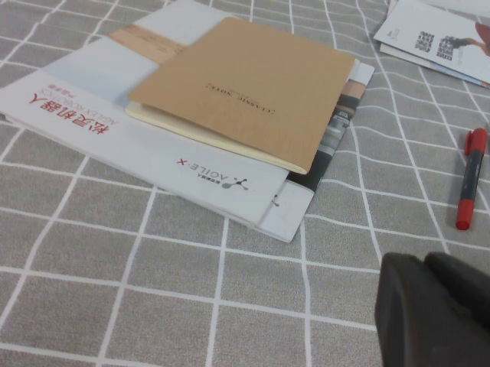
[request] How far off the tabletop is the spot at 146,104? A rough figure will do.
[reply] 2 centimetres.
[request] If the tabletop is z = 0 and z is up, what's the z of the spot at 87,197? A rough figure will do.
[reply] 0 centimetres.
